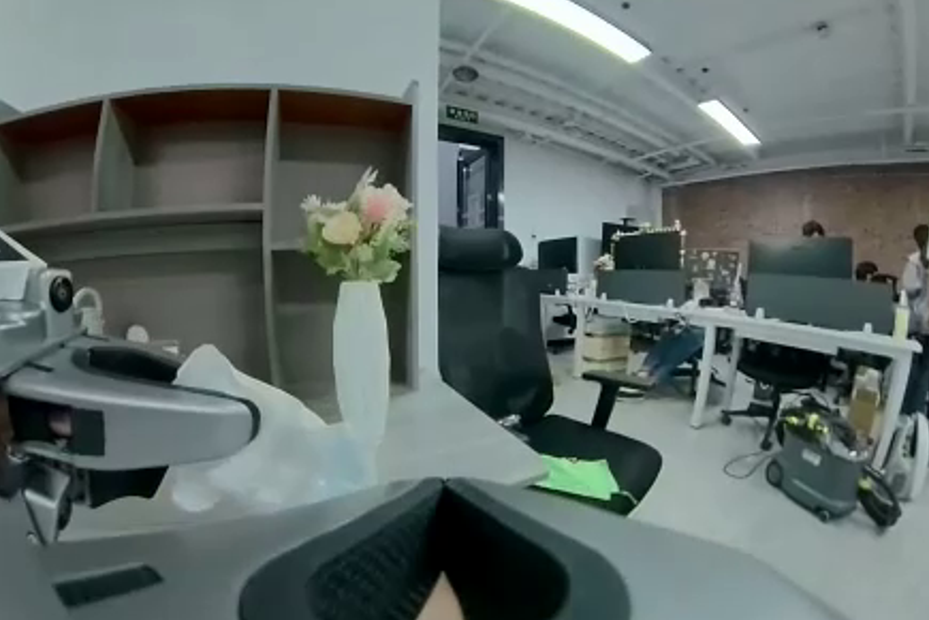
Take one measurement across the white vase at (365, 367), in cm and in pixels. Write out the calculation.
Physical span ≈ 7.1 cm
Opposite edges: (334, 367), (389, 367)
Span in pixels = 389 − 334 = 55 px
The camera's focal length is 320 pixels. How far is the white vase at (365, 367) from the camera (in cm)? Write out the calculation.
Depth = focal length × physical span ÷ span in pixels = 320 × 7.1 ÷ 55 = 41.3 cm
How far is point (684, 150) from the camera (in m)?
3.50
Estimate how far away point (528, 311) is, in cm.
116.4
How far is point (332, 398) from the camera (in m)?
0.57
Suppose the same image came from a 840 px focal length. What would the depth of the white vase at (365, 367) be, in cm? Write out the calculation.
Depth = focal length × physical span ÷ span in pixels = 840 × 7.1 ÷ 55 = 108.4 cm
